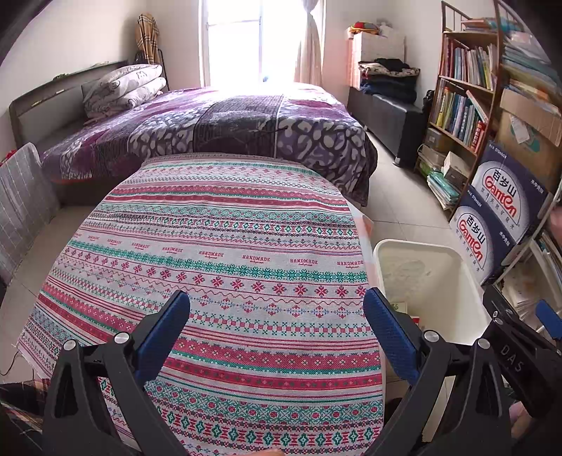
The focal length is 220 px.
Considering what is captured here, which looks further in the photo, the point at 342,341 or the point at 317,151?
the point at 317,151

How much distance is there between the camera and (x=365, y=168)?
60.0cm

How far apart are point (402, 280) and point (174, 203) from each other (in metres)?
0.51

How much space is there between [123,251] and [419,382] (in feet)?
1.36

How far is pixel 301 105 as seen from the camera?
2.364ft

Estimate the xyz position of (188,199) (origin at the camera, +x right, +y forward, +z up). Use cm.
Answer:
(-18.2, 41.5, 6.7)

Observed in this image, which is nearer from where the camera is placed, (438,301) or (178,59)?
(438,301)

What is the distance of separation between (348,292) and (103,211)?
0.54m

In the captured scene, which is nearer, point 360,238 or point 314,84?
point 360,238

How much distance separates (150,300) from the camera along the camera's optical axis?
253 mm

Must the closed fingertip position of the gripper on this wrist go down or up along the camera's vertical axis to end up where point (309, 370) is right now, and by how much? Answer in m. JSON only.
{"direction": "down", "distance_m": 0.118}

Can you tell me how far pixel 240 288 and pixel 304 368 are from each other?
0.13 m

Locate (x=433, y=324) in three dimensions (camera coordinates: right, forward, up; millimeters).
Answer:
(357, 364, -211)

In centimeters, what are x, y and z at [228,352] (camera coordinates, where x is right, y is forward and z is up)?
(-5.5, 21.5, -13.7)

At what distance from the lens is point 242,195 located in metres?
0.43

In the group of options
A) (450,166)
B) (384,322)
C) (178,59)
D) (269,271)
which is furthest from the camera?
(178,59)

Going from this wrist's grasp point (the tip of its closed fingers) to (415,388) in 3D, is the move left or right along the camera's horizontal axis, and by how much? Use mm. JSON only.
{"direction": "right", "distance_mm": 41}

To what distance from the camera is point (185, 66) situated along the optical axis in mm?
1903

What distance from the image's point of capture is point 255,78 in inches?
84.10

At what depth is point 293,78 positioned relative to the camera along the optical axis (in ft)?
6.55

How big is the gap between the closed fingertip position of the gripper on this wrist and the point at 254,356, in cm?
13.6

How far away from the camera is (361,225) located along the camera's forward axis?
37.7 centimetres

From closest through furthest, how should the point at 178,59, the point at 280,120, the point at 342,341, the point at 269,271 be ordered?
the point at 342,341
the point at 269,271
the point at 280,120
the point at 178,59

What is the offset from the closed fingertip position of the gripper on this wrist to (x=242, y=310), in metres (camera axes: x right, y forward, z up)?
(-0.042, 0.126, -0.063)

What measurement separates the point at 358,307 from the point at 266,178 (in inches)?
13.04

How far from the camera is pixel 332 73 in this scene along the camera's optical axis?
6.289 ft

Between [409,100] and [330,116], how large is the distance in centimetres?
141.0
